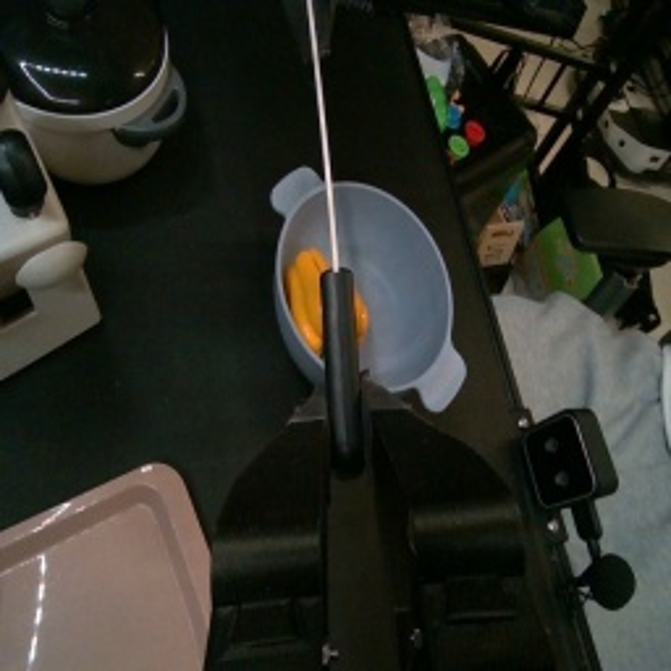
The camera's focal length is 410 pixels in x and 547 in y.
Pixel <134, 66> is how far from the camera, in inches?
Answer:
9.8 inches
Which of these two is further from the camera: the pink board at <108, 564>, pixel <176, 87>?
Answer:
pixel <176, 87>
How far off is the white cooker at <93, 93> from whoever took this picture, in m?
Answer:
0.237 meters
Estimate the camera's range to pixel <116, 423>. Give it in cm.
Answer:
23.4 centimeters
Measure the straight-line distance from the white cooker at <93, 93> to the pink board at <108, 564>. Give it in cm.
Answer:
19.8 centimeters
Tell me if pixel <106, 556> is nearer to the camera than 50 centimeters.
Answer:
yes
